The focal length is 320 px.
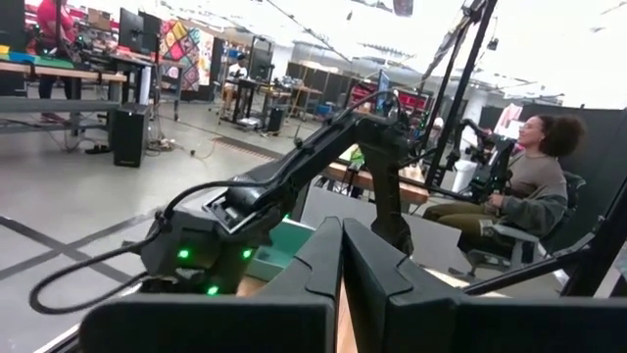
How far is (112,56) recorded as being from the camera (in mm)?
3622

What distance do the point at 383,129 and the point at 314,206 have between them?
4.363 ft

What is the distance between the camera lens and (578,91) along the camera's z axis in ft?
14.019

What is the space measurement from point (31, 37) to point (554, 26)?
241.48 inches

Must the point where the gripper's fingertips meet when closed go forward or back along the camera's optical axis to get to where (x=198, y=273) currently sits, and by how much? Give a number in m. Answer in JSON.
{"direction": "forward", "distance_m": 0.255}

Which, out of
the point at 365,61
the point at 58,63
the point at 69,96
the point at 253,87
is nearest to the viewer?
the point at 58,63

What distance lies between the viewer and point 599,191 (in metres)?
2.779

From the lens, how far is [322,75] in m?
5.531

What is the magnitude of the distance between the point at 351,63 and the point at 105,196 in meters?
4.215

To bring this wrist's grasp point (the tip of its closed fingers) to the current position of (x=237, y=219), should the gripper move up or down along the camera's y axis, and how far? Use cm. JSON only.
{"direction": "down", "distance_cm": 2.9}

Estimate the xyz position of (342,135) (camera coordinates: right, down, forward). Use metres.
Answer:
(0.038, -0.061, 0.450)

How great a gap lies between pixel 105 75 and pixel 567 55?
571.7 cm

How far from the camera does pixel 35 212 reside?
2182 mm

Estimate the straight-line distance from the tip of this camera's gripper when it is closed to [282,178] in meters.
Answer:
0.305

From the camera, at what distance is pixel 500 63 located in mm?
4674

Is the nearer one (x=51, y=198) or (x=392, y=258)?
(x=392, y=258)

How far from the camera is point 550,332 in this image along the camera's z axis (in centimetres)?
3.6

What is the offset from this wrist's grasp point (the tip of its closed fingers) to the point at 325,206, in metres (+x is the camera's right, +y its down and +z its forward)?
(0.047, 0.133, 1.663)

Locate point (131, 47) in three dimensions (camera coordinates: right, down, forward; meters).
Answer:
(-2.310, -1.653, 3.951)

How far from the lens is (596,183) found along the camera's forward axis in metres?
2.858

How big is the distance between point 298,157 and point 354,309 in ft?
1.176

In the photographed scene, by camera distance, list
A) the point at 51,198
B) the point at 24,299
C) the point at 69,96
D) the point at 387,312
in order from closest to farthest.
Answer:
1. the point at 387,312
2. the point at 24,299
3. the point at 51,198
4. the point at 69,96

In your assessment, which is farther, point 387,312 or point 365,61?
point 365,61

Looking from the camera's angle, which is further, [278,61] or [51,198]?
[278,61]

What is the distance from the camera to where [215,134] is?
5.388 m

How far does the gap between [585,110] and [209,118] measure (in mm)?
5824

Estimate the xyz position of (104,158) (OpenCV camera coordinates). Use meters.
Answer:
(-2.299, -0.225, 3.425)
